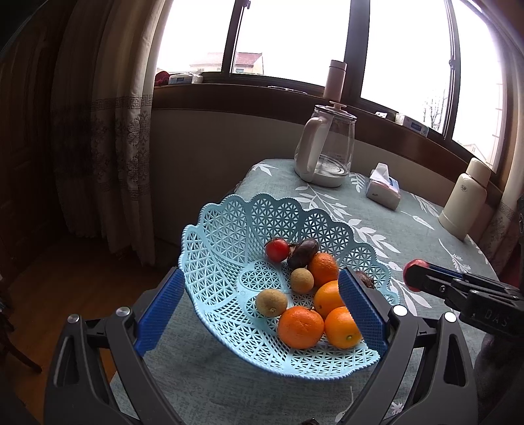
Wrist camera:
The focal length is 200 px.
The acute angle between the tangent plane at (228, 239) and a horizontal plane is 49 deg.
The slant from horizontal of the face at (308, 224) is 52 deg.
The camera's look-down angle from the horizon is 33 deg.
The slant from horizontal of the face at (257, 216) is 56 deg.
